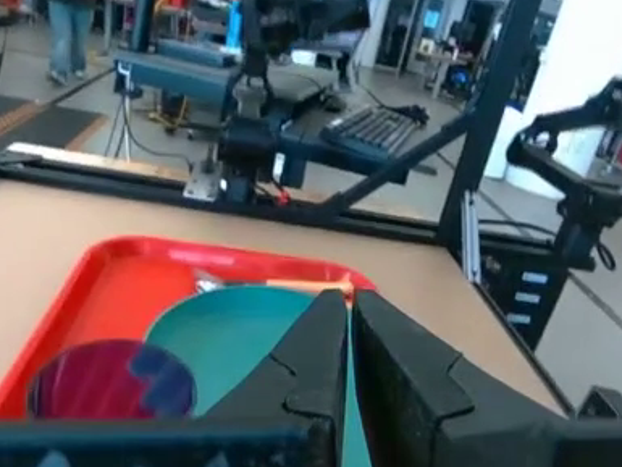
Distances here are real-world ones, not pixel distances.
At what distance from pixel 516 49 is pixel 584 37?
393.0cm

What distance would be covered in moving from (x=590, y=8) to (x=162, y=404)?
469.4cm

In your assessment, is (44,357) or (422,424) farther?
(44,357)

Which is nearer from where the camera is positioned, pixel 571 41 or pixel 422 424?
pixel 422 424

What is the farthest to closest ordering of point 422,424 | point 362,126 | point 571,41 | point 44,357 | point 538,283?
1. point 571,41
2. point 362,126
3. point 538,283
4. point 44,357
5. point 422,424

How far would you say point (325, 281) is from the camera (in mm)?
747

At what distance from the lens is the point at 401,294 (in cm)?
78.9

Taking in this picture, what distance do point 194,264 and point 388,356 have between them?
67.8 centimetres

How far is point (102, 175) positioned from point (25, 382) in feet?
1.718

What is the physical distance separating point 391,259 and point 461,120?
0.278 meters

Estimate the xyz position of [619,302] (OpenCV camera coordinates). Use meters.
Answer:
(1.982, 0.446, 3.389)

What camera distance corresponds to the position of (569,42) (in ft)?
13.530

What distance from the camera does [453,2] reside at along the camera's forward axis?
4874 mm

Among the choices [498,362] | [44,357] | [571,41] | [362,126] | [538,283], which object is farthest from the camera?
[571,41]

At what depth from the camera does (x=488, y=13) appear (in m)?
4.774

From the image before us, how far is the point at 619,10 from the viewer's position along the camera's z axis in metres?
3.930

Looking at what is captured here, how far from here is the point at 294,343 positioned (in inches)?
3.07

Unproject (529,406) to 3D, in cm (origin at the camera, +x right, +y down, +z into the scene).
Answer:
(2.5, 2.0, 6.2)

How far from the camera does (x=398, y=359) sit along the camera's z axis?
0.073 metres

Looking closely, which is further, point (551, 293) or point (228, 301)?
point (551, 293)

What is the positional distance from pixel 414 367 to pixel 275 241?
0.787 m

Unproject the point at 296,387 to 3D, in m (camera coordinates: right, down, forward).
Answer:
(-0.002, 0.019, 0.066)

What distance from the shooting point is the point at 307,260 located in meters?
0.753
